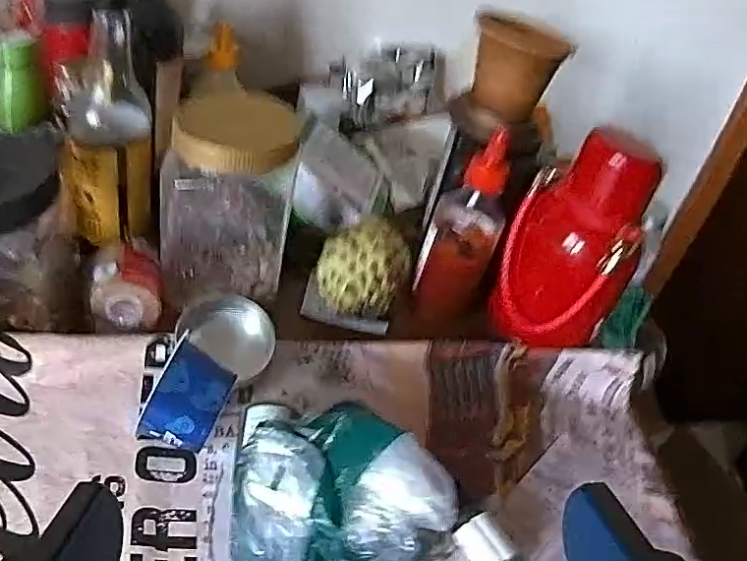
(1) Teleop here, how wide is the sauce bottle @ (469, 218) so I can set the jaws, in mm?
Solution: about 56 mm
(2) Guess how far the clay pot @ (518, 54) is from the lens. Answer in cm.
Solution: about 41.5 cm
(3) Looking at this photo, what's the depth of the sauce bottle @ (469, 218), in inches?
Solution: about 18.1 in
